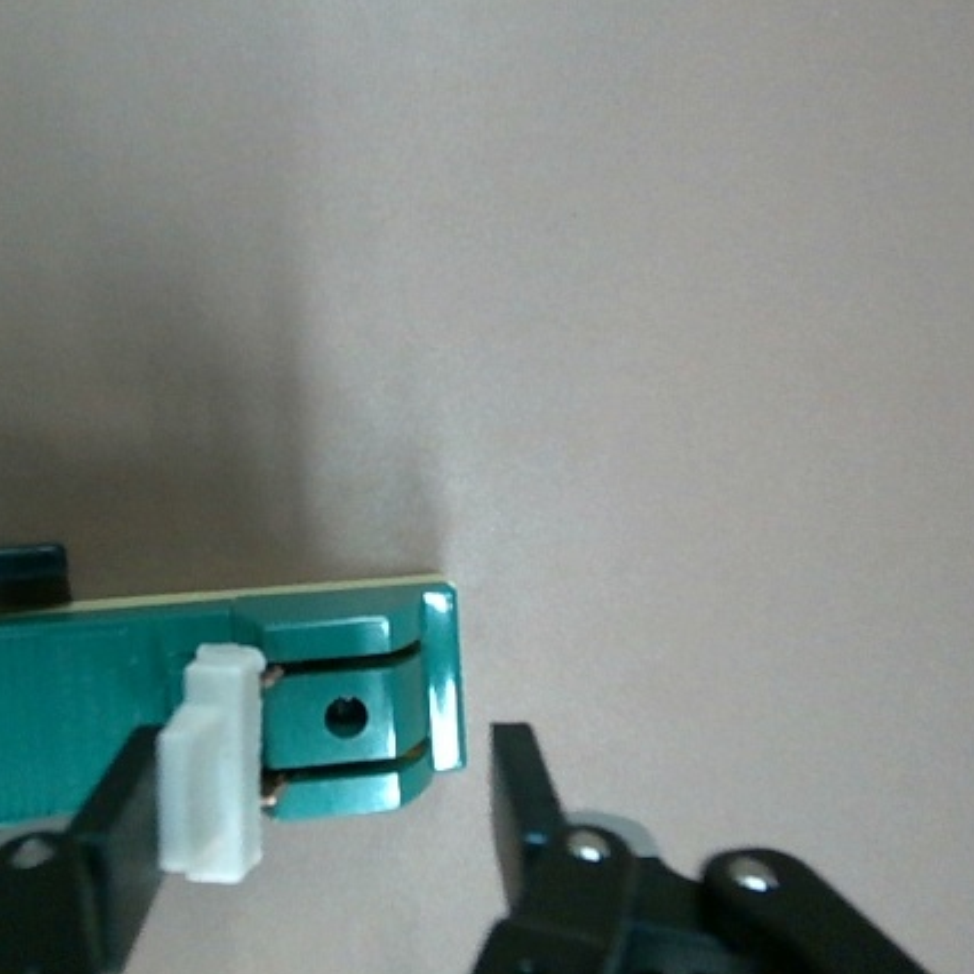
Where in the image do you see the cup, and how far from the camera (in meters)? Not in view
Distance of the white slider from the gripper fingertips (meters)? 0.026
